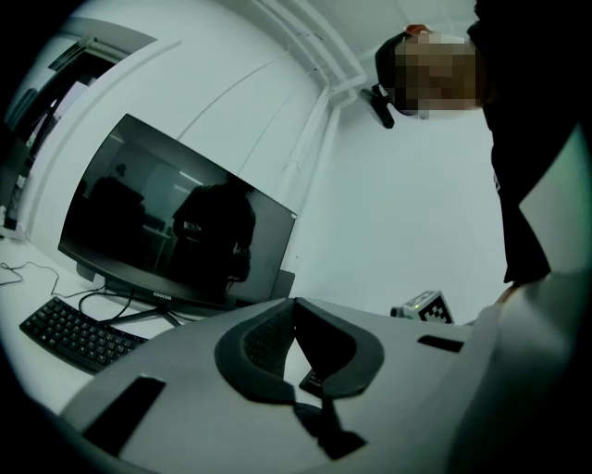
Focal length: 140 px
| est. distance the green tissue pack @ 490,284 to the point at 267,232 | no green tissue pack in this image |
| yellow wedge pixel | yellow wedge not visible |
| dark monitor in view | yes |
